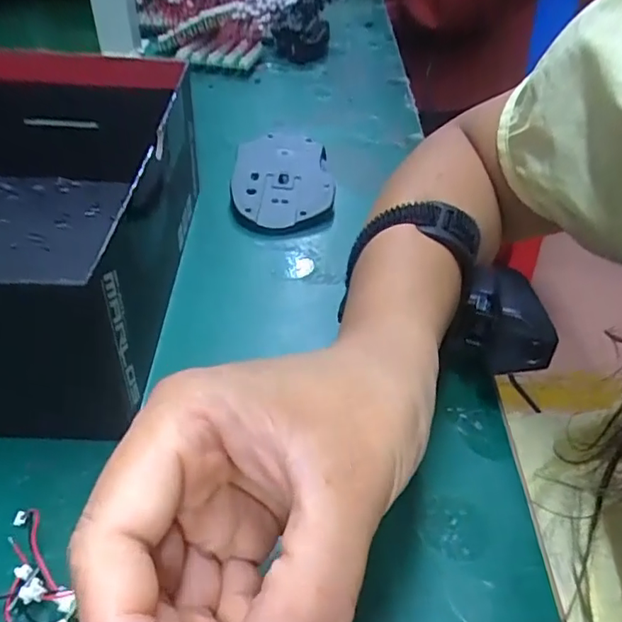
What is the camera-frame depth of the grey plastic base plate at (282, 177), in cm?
40.2
